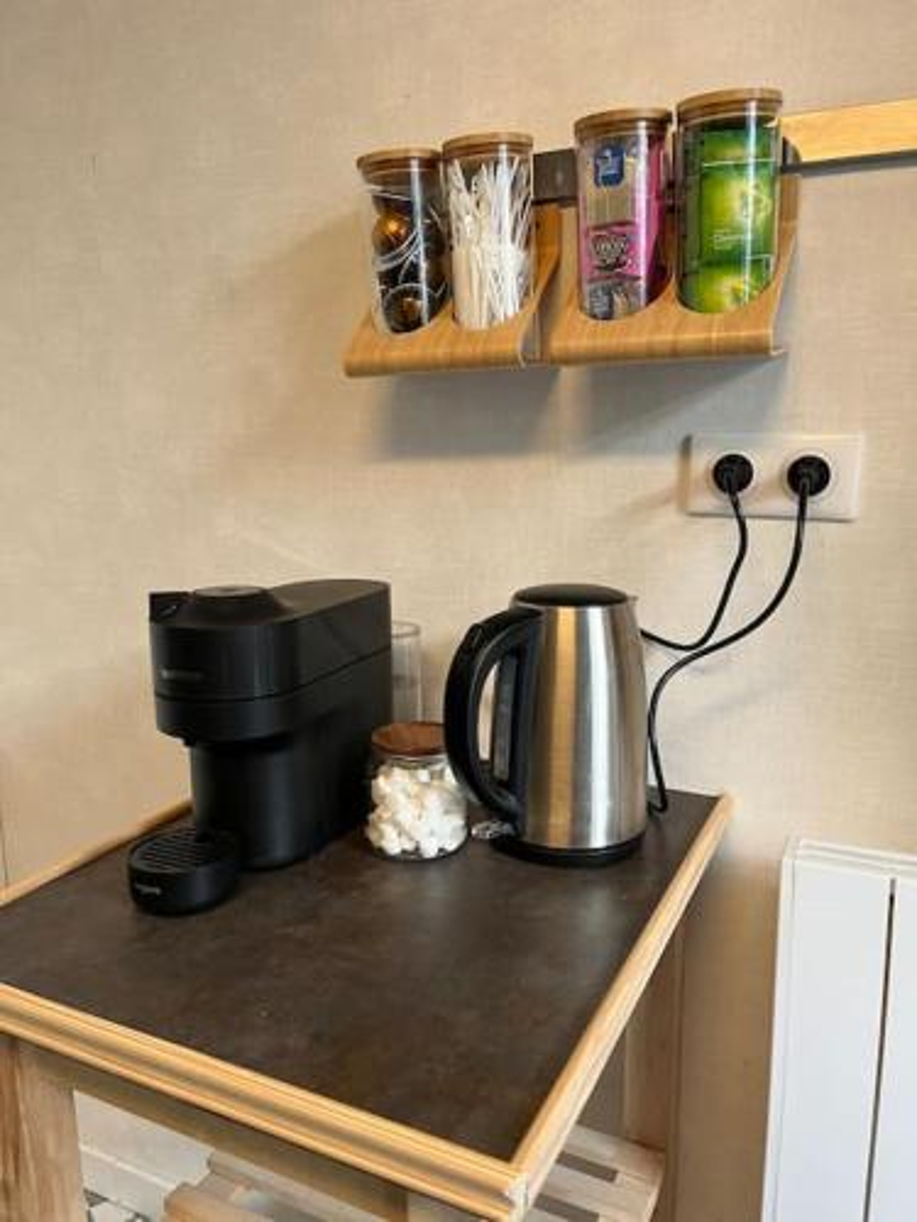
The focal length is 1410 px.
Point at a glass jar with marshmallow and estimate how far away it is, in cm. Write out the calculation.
Location: (414, 795)
Edges: (404, 722), (424, 859)
Apparent size = sqrt((424 - 404)**2 + (859 - 722)**2) = 138 px
Actual size ~ 11.8 cm
Distance from the camera = focal length * actual size / apparent size = 1410 * 11.8 / 138 = 120.6 cm
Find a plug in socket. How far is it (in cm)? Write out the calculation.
Location: (776, 472)
Edges: (688, 472), (859, 475)
Apparent size = sqrt((859 - 688)**2 + (475 - 472)**2) = 171 px
Actual size ~ 15.0 cm
Distance from the camera = focal length * actual size / apparent size = 1410 * 15.0 / 171 = 123.7 cm
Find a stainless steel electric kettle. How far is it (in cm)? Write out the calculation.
Location: (556, 722)
Edges: (544, 587), (568, 861)
Apparent size = sqrt((568 - 544)**2 + (861 - 587)**2) = 275 px
Actual size ~ 22.6 cm
Distance from the camera = focal length * actual size / apparent size = 1410 * 22.6 / 275 = 115.9 cm
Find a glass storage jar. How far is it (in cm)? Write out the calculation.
Location: (727, 196)
Edges: (720, 311), (737, 89)
Apparent size = sqrt((737 - 720)**2 + (311 - 89)**2) = 223 px
Actual size ~ 17.6 cm
Distance from the camera = focal length * actual size / apparent size = 1410 * 17.6 / 223 = 111.3 cm
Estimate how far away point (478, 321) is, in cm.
119.8
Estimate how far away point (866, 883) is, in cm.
116.1
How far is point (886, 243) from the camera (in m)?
1.16
